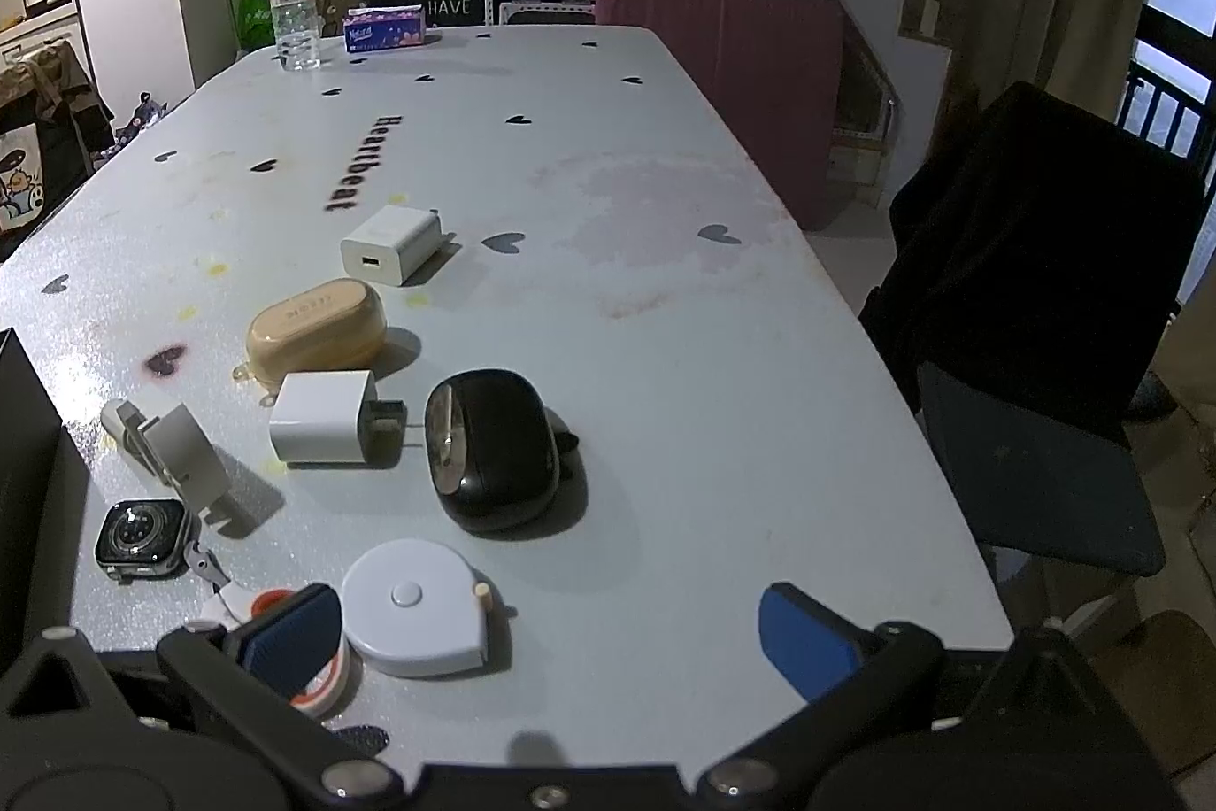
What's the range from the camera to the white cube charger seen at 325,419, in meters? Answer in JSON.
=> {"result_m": 0.266}
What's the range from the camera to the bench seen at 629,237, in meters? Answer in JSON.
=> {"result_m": 0.427}
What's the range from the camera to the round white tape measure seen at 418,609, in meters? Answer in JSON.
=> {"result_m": 0.216}
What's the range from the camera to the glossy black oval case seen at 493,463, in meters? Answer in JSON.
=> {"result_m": 0.249}
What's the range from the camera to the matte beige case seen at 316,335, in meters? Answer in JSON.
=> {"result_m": 0.294}
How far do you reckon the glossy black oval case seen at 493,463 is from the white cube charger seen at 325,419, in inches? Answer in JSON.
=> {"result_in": 3.0}
